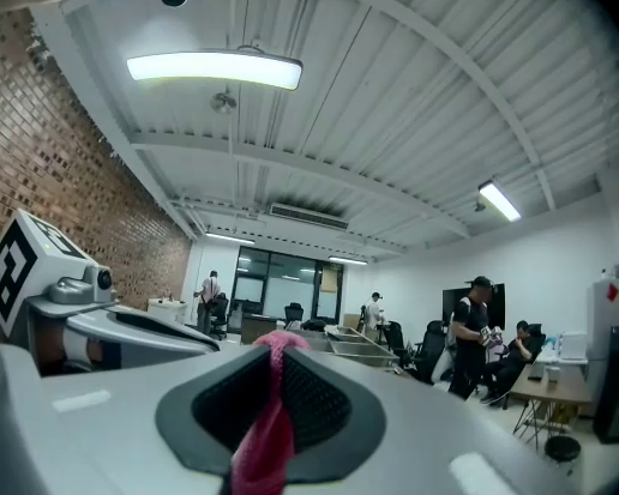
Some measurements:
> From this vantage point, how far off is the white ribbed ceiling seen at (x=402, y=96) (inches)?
53.7
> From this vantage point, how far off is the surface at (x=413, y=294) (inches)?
166.1
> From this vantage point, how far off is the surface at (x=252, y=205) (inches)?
130.7
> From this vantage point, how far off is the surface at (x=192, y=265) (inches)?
156.4
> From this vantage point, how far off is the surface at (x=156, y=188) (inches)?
93.3
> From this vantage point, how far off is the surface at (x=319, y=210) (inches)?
131.3
